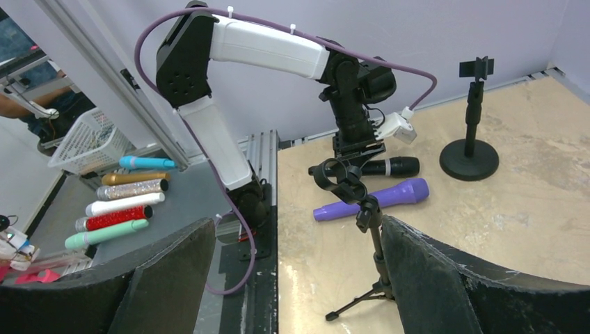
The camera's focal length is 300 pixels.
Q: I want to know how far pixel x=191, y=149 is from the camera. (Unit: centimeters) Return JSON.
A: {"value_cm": 94.4}
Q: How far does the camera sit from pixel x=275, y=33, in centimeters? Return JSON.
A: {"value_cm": 43.1}
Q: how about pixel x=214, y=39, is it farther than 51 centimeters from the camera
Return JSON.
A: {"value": false}
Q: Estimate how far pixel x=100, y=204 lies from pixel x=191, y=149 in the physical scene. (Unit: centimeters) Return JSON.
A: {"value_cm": 29.4}
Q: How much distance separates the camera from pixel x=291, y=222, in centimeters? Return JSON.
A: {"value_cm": 67.0}
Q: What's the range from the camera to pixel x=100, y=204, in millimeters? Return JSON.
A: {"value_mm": 848}
